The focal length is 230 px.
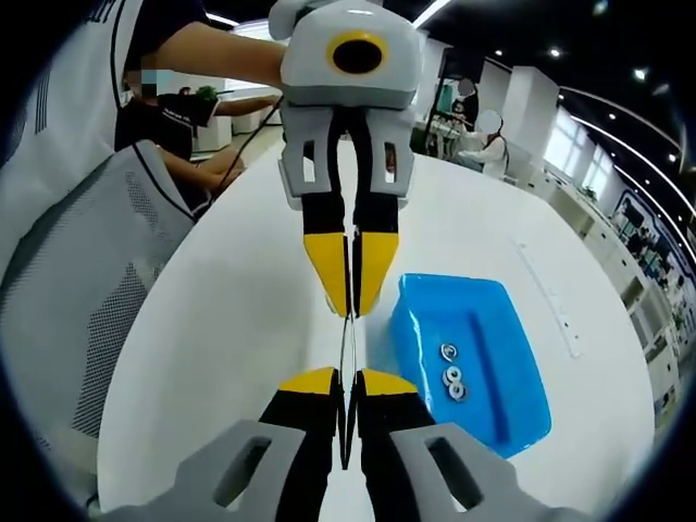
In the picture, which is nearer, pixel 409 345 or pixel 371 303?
pixel 371 303

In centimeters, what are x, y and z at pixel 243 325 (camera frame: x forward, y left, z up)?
(19.1, 9.9, -5.5)

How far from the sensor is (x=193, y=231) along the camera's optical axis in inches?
10.67

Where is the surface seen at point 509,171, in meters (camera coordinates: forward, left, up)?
(1.798, -1.630, 0.973)

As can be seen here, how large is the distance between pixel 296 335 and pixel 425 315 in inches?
5.12

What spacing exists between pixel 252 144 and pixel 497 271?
3.56 meters

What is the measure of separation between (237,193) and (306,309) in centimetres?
27.1

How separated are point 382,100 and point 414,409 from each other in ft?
0.50

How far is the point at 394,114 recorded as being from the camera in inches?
4.61

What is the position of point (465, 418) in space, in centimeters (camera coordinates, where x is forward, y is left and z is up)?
(15.0, -10.1, -13.3)

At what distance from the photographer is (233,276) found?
22.9cm

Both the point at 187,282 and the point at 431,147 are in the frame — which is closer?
the point at 187,282

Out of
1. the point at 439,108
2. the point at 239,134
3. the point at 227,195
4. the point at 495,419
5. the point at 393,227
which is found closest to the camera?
the point at 393,227

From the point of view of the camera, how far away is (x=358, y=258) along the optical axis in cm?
12.4

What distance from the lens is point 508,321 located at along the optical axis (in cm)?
18.2

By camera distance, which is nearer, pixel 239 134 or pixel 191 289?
pixel 191 289

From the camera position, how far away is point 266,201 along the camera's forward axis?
0.35 meters

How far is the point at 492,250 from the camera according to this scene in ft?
1.14

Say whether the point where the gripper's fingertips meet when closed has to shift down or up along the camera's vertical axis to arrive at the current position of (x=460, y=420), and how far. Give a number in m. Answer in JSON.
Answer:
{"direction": "down", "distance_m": 0.071}

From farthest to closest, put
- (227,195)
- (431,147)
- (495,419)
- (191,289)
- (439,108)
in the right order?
(431,147)
(439,108)
(227,195)
(191,289)
(495,419)

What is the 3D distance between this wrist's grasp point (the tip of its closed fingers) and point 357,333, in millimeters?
81

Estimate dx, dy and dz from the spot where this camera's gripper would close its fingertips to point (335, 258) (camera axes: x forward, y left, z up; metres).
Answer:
(-0.007, 0.012, 0.066)

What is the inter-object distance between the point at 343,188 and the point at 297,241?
181 mm

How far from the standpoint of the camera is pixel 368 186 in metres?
0.12

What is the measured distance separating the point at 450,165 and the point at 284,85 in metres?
0.78

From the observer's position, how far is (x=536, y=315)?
25.0cm

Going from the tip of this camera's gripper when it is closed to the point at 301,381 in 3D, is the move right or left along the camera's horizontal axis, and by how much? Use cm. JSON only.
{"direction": "left", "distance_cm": 2.5}
